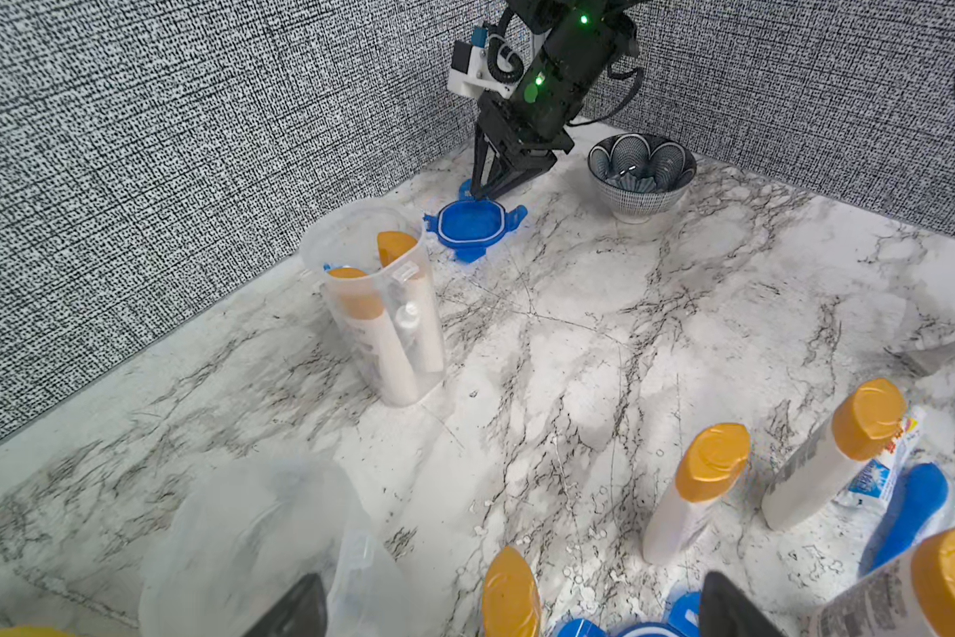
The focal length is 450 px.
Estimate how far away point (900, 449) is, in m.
0.317
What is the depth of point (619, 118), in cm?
70.7
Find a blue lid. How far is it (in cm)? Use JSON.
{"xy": [467, 224], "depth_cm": 49.4}
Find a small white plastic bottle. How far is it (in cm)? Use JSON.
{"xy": [711, 465], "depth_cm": 20.9}
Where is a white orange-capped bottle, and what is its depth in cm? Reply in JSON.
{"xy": [512, 601], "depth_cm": 17.7}
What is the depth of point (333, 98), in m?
0.497
